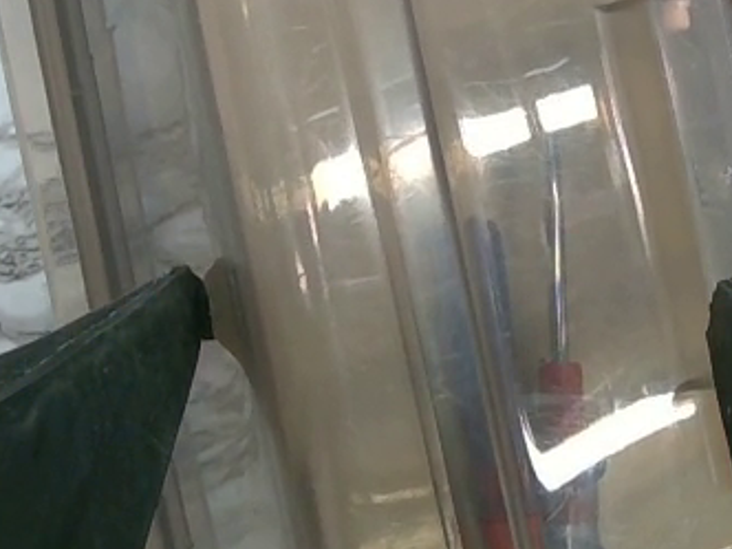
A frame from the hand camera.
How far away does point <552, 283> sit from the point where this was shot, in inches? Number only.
6.5
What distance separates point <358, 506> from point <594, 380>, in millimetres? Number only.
51
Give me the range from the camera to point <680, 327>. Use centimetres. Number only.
17.2
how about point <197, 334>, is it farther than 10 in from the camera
no
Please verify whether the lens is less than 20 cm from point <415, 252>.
yes
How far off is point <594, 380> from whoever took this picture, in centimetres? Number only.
16.7
